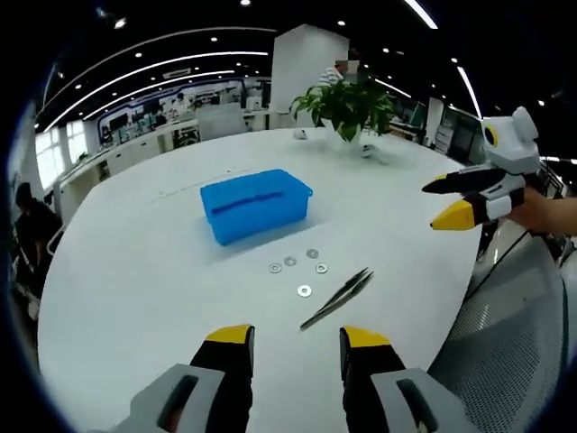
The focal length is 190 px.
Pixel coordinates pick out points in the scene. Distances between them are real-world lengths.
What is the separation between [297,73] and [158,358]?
133.82 inches

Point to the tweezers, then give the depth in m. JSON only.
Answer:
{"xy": [337, 297], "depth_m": 0.212}

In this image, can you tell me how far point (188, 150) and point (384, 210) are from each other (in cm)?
85.7

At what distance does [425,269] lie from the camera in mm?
248

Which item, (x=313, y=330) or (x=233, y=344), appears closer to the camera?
(x=233, y=344)

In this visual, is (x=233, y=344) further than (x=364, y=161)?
No

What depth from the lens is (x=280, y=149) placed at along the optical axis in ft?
2.223

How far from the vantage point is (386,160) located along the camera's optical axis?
25.77 inches

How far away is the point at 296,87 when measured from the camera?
7.752 feet

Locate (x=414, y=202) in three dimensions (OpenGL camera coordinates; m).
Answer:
(0.289, 0.080, -0.413)

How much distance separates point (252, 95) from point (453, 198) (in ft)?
16.090

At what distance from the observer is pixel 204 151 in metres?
0.689

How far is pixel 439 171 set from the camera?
698 mm

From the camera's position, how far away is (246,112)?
250.8 centimetres

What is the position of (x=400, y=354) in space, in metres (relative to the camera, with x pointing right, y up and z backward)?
(0.110, -0.131, -0.154)

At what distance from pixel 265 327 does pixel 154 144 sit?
2.654m

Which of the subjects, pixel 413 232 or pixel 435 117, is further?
pixel 435 117

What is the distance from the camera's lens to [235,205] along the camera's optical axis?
348mm
